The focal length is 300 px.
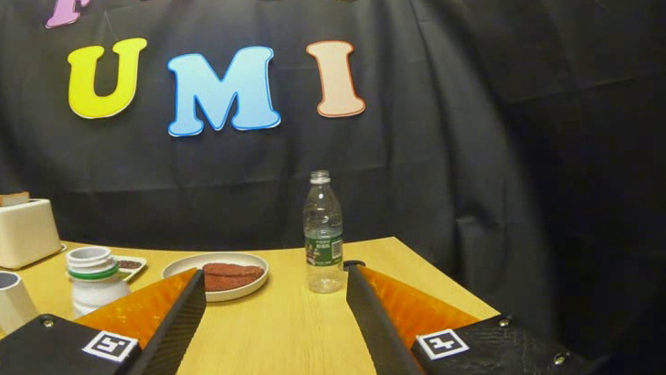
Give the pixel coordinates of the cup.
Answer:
(1, 300)

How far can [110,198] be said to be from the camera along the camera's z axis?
73.3 centimetres

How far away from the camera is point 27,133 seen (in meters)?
0.627

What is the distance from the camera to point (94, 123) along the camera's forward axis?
0.697 meters

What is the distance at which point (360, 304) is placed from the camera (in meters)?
0.132

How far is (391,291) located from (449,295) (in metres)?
0.308

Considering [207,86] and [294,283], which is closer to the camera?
[294,283]

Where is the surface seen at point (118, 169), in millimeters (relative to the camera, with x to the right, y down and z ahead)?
(-637, -45, 731)

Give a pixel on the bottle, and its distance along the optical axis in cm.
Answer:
(322, 232), 44.1 cm

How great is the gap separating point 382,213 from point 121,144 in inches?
32.67

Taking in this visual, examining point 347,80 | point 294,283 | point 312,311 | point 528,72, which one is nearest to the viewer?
point 312,311

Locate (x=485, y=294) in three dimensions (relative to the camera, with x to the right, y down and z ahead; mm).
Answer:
(509, 408, 831)

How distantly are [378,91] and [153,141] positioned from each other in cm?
69.9

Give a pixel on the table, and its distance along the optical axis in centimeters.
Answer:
(273, 370), 25.6 centimeters

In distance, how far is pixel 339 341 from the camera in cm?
31.5

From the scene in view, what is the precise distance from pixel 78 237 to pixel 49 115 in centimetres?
49.9

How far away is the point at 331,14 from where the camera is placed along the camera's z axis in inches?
32.30

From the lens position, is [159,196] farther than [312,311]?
Yes

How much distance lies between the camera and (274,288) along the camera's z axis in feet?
1.542

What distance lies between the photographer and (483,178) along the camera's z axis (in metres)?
0.829
